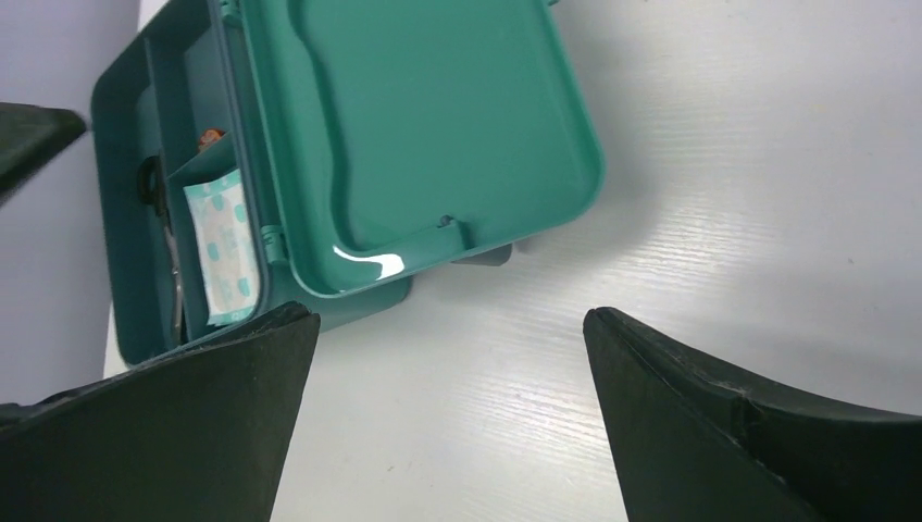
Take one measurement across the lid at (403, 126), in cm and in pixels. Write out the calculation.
Real size ≈ 15.9 cm
Edges: (269, 153), (577, 91)
Size in pixels = √((577 - 269)² + (153 - 91)²) = 314 px
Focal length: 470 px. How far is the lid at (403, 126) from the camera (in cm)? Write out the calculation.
Distance from the camera = focal length · real size / size in pixels = 470 · 15.9 / 314 = 23.8 cm
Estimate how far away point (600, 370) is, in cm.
13.7
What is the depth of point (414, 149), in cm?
24.9
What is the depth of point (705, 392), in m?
0.081
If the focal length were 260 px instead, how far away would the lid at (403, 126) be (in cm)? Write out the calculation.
Distance from the camera = focal length · real size / size in pixels = 260 · 15.9 / 314 = 13.2 cm
